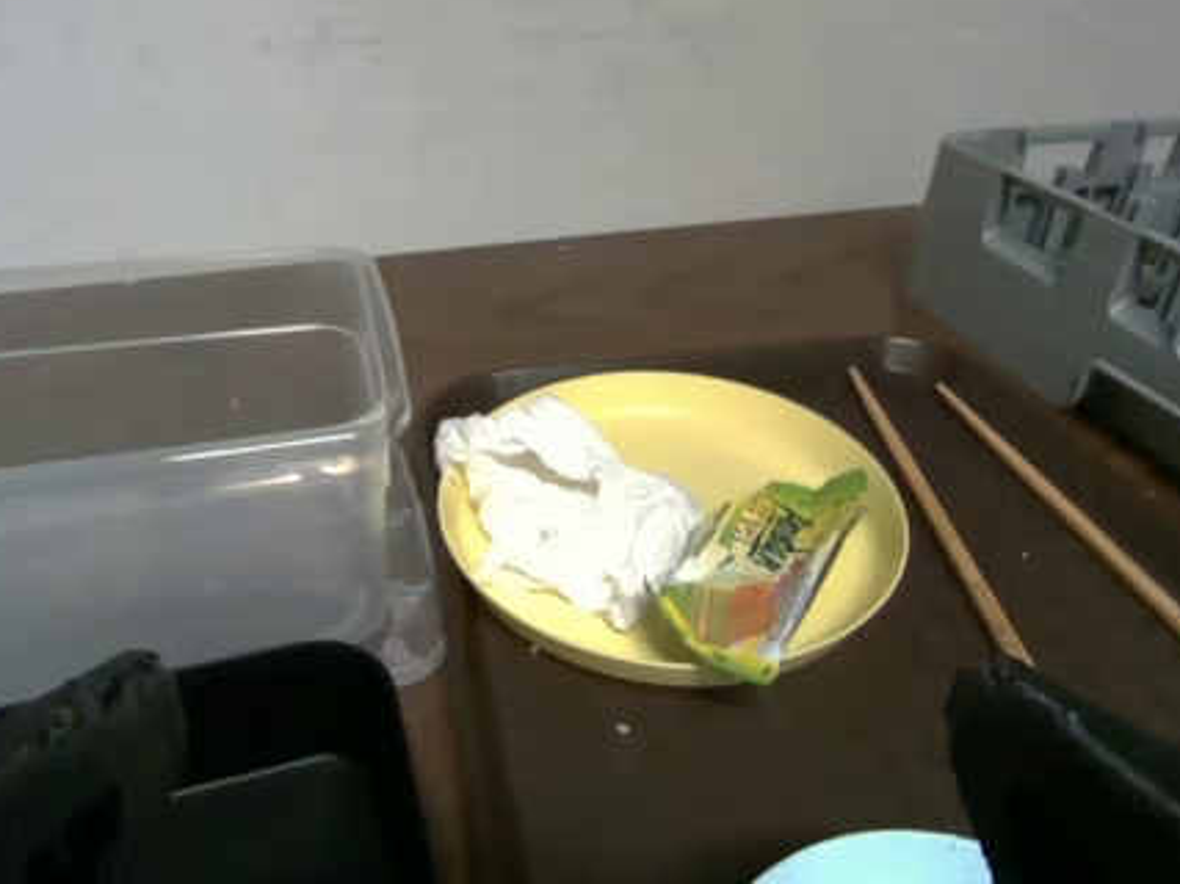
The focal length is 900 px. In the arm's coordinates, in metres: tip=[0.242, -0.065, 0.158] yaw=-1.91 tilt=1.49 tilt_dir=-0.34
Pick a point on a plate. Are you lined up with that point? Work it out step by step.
Plate: pixel (703, 429)
Going straight down, the gripper lands: below the image
Gap right in the image ≈ 0.071 m
Gap up in the image ≈ 0.290 m
Image right, in the arm's axes = (cos(yaw), sin(yaw)) = (cos(-1.91), sin(-1.91)) = (-0.333, -0.943)
Image up, in the arm's axes = (-sin(yaw), cos(yaw)) = (0.943, -0.333)
Move = gap right × image right + gap up × image up = 0.071 × (-0.333, -0.943) + 0.290 × (0.943, -0.333) = (0.250, -0.164) m
Goal = tip + move = (0.242, -0.065) + (0.250, -0.164) = (0.492, -0.229) m
Length of the move = √(0.250² + (-0.164)²) = 0.299 m
Lined up (within 0.02 m)? 0.299 ≥ 0.02, so no
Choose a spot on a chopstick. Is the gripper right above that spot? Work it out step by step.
Chopstick: pixel (1139, 581)
Going straight down, the gripper lands: below the image
Gap right in the image ≈ 0.229 m
Gap up in the image ≈ 0.196 m
Image right, in the arm's axes = (cos(yaw), sin(yaw)) = (cos(-1.91), sin(-1.91)) = (-0.333, -0.943)
Image up, in the arm's axes = (-sin(yaw), cos(yaw)) = (0.943, -0.333)
Move = gap right × image right + gap up × image up = 0.229 × (-0.333, -0.943) + 0.196 × (0.943, -0.333) = (0.109, -0.281) m
Goal = tip + move = (0.242, -0.065) + (0.109, -0.281) = (0.351, -0.346) m
Length of the move = √(0.109² + (-0.281)²) = 0.301 m
Lined up (within 0.02 m)? 0.301 ≥ 0.02, so no
